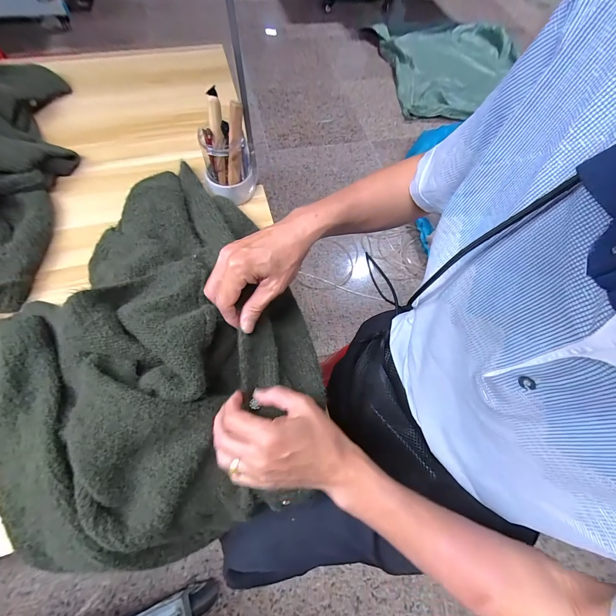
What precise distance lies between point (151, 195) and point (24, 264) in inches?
8.22

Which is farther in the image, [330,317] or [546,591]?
[330,317]

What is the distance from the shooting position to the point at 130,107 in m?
0.650

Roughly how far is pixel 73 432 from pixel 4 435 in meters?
0.119

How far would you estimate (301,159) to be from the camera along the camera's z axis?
5.408 feet

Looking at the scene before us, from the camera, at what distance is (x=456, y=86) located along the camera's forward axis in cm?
197.6

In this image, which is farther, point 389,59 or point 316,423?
point 389,59

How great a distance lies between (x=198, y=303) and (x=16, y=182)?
401 millimetres

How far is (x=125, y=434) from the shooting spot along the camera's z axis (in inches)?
11.96

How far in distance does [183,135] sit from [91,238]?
29.8cm

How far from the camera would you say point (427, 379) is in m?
0.353

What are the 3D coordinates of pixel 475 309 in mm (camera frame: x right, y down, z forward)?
(153, 2, 266)

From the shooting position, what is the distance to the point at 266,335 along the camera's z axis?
1.254 ft

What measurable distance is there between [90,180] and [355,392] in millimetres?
630

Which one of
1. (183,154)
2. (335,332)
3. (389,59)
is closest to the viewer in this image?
(183,154)

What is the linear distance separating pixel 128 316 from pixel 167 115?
53.4 centimetres

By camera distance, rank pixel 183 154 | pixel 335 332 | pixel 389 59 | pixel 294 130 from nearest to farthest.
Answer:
pixel 183 154
pixel 335 332
pixel 294 130
pixel 389 59

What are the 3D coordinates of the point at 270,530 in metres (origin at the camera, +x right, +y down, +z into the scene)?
(-0.051, 0.302, 0.396)

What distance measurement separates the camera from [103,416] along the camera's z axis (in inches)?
11.83

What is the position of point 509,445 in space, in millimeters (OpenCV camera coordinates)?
(182, 124, 263)

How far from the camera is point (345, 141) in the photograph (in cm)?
175.0

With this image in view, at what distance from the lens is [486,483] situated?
0.314 metres

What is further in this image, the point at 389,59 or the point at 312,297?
the point at 389,59
